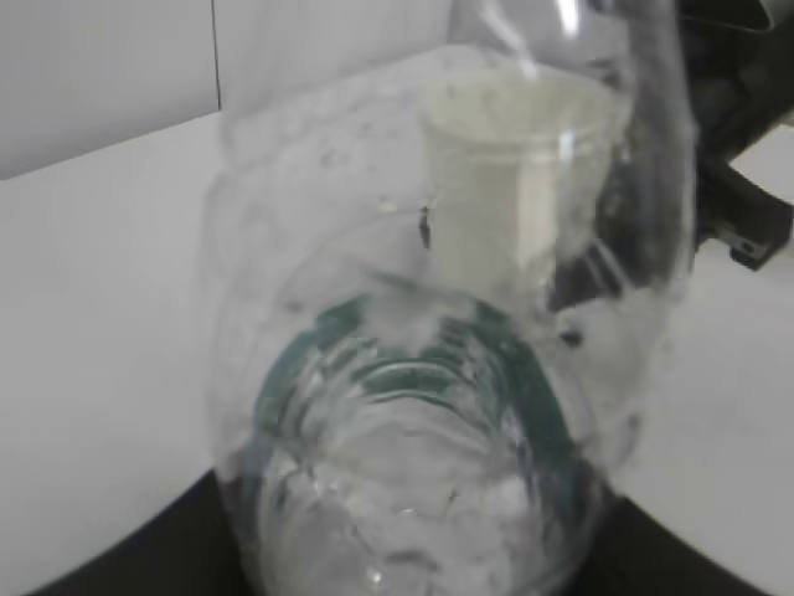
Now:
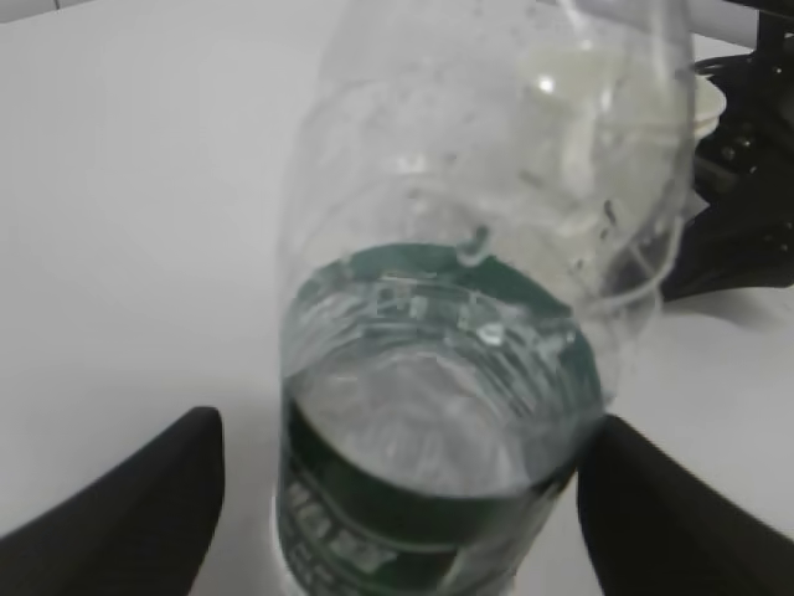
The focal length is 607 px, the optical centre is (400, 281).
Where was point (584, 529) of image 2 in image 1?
on the gripper
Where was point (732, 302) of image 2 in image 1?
out of view
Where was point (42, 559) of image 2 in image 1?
on the gripper
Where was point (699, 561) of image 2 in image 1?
on the gripper
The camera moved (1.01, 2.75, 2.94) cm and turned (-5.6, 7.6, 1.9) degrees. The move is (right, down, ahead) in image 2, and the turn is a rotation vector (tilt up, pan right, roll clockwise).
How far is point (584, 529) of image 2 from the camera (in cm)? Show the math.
Same point in image 1: it moves with the camera, so can't triangulate
Estimated depth ≈ 10.7 cm
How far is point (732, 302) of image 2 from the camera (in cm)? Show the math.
Same point in image 1: out of view, so can't triangulate
Estimated depth ≈ 29.4 cm
